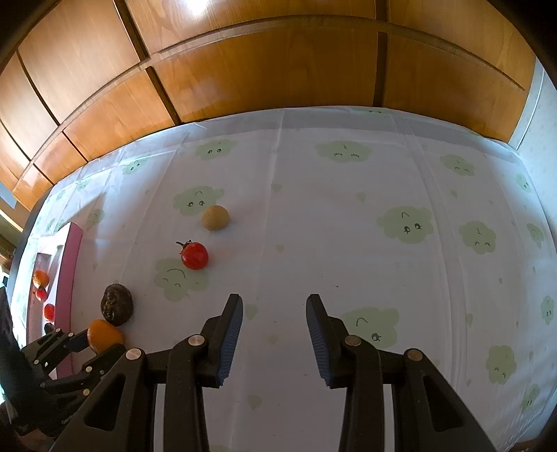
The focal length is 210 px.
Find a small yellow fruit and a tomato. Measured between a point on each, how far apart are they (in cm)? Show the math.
Small yellow fruit: pixel (215, 218), depth ≈ 20.0 cm
Tomato: pixel (194, 253), depth ≈ 18.4 cm
Offset in the image plane ≈ 3.6 cm
Depth offset = 20.0 − 18.4 = 1.6 cm
Total distance = √(offset in the image plane² + depth offset²) = √(3.6² + 1.6²) = 3.9 cm
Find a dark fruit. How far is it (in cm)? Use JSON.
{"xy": [117, 305], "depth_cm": 16.6}
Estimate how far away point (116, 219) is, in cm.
25.0
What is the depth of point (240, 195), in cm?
22.9
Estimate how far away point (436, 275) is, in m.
0.156
